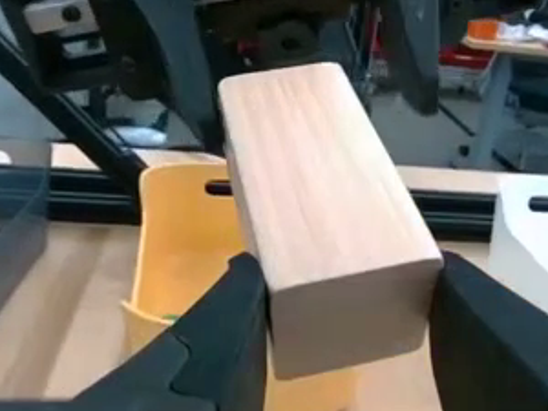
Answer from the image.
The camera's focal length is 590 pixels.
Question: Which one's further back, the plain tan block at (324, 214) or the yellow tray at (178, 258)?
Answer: The yellow tray.

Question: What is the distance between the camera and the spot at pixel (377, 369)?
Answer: Around 379 mm.

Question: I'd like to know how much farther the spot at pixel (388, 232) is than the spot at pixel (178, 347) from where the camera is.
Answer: Around 31 mm.

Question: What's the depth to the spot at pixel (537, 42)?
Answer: Around 2319 mm.

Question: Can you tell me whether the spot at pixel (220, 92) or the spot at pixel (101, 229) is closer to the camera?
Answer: The spot at pixel (220, 92).

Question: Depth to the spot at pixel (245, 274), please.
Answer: Around 96 mm.

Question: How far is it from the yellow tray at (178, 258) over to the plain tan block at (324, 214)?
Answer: Around 365 mm.

